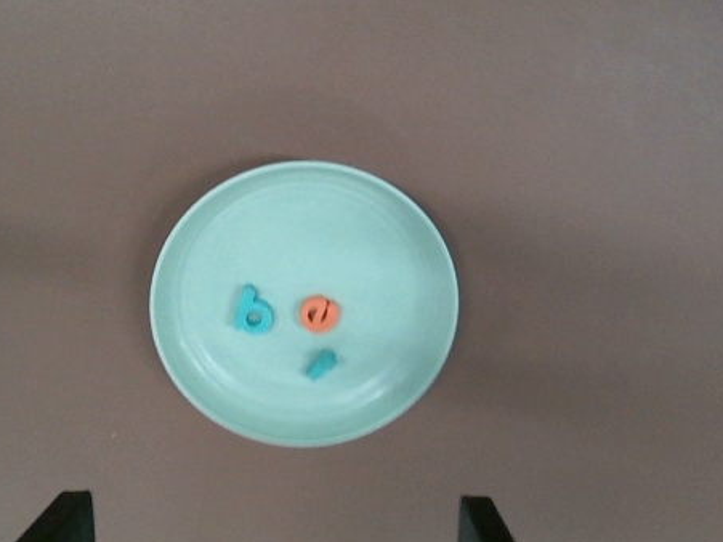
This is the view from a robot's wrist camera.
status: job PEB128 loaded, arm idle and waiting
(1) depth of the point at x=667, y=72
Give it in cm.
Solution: 39.6 cm.
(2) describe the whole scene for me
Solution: A pale green round plate sits on a plain brownish surface. On it are a blue letter b, an orange piece shaped like a rounded letter, and a small blue piece. Two dark gripper tips poke in at the bottom edge.
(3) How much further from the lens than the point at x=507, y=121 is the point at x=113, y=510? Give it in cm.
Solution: 6.7 cm.
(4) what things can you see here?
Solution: a plate, two letter-shaped pieces, a small blue piece, gripper tips
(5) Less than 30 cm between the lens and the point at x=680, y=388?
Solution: No.
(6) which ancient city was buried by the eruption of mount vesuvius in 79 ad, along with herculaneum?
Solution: pompeii
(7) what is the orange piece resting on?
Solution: the pale green plate
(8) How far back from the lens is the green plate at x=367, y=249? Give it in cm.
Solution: 40.6 cm.
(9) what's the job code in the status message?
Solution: PEB128
